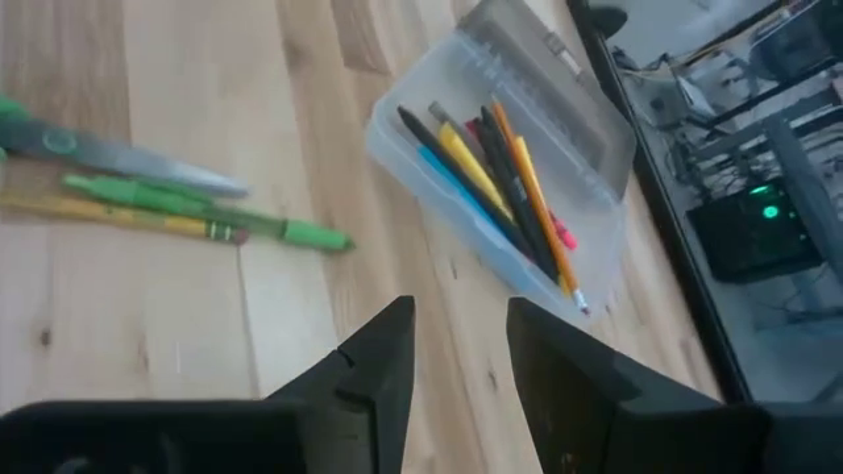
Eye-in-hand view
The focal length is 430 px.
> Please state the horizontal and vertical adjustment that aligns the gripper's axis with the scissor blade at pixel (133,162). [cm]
left by 15.2 cm, up by 1.9 cm
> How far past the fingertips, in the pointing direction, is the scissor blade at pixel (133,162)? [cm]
11.1 cm
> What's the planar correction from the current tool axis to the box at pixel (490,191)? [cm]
right by 4.1 cm, down by 2.3 cm
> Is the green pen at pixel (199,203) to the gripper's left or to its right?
left
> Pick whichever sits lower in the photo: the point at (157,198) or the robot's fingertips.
the robot's fingertips
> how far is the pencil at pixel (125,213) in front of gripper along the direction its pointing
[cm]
9.0 cm
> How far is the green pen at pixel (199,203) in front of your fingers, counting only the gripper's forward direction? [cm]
11.0 cm
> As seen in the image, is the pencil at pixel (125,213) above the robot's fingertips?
yes
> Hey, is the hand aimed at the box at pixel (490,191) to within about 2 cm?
no
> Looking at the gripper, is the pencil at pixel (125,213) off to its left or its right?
left
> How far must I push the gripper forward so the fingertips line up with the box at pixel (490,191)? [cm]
21.8 cm
